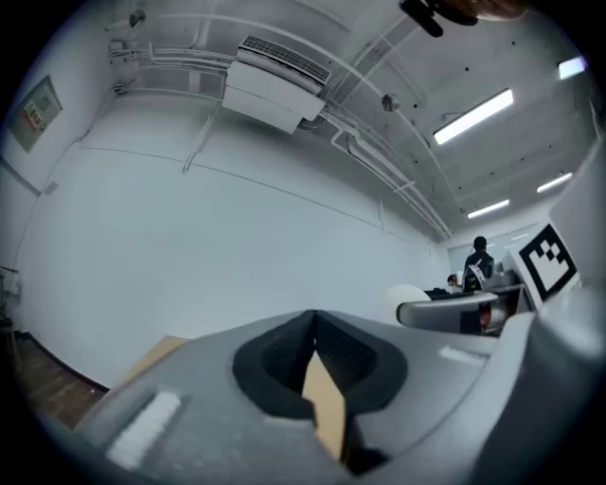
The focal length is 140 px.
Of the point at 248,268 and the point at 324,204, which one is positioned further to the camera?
the point at 324,204

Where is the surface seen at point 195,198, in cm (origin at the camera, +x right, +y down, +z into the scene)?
(-87.5, -34.2, 94.0)

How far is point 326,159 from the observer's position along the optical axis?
73.94 inches

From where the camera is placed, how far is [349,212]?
5.935 ft

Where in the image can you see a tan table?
[328, 409]

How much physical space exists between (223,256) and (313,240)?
82.1cm

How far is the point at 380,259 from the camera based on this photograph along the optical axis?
191.3 cm

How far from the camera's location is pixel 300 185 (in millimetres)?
1508

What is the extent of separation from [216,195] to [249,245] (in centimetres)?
50.6

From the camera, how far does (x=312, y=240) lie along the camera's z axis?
4.601 ft

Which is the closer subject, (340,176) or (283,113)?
(283,113)

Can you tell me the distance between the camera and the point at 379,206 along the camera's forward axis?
2.278 metres

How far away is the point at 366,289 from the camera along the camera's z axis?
1624 millimetres

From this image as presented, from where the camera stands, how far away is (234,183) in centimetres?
113.5

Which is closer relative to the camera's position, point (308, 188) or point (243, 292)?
point (243, 292)

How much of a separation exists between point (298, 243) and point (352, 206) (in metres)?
1.045

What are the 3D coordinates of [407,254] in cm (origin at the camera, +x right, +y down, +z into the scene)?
(197.9, 25.0, 244.9)

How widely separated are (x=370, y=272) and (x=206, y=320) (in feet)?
5.859
